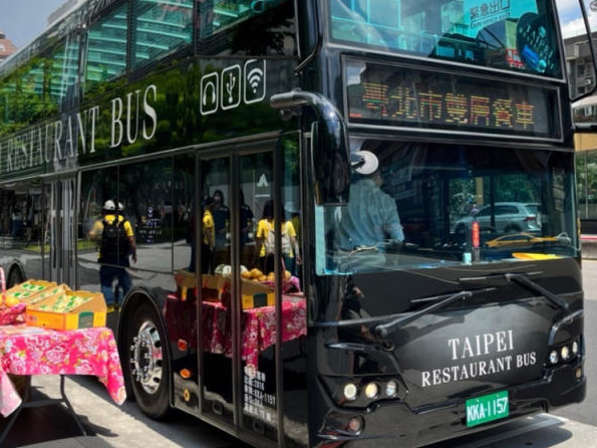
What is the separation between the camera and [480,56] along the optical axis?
4.92 meters

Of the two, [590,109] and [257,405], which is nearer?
[257,405]

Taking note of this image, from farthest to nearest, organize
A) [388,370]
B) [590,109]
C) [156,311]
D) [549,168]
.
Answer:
[590,109] > [156,311] > [549,168] > [388,370]

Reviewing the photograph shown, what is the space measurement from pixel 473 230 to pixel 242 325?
174cm

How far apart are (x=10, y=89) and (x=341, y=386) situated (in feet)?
30.0

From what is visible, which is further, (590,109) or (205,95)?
(590,109)

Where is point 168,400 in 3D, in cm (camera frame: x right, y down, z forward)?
(-109, 148, 636)

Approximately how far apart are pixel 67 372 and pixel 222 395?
1.43 m

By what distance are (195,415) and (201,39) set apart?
2.94m

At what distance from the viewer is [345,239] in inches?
171

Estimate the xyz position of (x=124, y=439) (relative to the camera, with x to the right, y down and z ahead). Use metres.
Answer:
(-1.41, 1.76, 6.24)

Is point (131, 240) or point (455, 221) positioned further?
point (131, 240)

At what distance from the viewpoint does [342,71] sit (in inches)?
171

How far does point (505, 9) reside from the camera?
5.22m

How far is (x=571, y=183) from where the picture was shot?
540cm

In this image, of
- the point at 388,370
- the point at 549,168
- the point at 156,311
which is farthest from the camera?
the point at 156,311

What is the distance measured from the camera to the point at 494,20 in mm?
5107

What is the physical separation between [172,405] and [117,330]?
4.30ft

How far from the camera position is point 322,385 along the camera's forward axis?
4.33 meters

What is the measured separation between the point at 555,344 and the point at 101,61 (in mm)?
5303

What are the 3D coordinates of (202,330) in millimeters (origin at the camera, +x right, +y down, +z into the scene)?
(-732, 817, 5732)

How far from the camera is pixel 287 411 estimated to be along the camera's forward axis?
4594 millimetres

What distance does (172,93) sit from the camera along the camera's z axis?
240 inches
